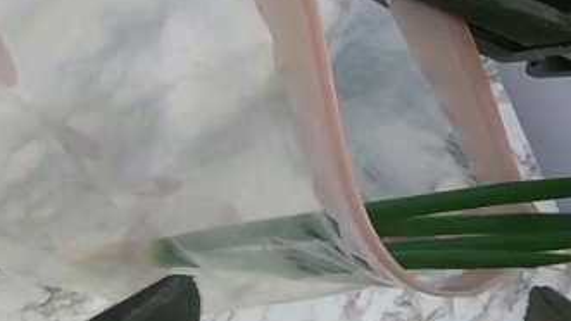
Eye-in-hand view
| left or right the bag seen at (112, 88) | left |
